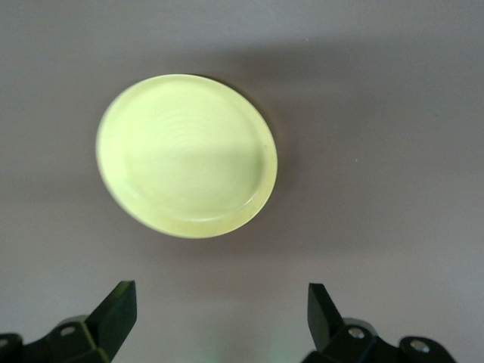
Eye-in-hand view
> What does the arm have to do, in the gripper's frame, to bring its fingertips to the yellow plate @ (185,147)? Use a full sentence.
The TCP reaches the yellow plate @ (185,147) after a tool-frame translation of 5.0 centimeters left, 7.9 centimeters up and 16.0 centimeters forward.
